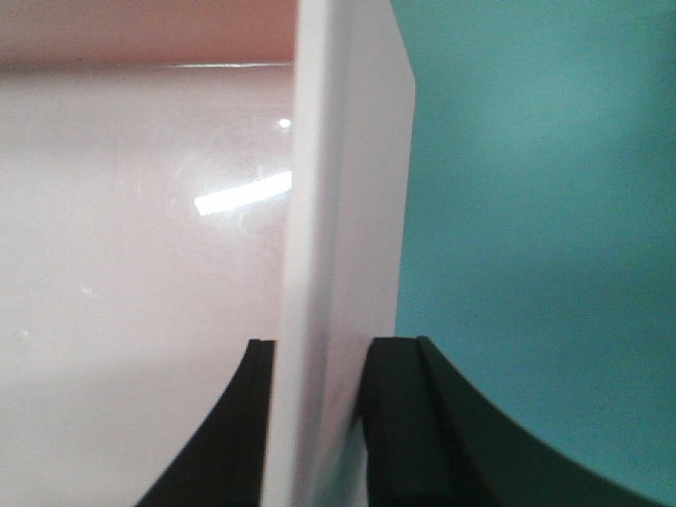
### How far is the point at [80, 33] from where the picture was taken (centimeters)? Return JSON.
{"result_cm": 17.6}

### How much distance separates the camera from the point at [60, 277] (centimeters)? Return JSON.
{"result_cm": 20.1}

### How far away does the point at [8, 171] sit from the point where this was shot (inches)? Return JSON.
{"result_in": 8.0}

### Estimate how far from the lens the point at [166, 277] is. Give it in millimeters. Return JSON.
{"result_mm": 194}

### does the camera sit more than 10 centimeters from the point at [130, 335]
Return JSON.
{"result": true}

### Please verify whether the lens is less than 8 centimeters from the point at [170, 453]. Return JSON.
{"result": false}

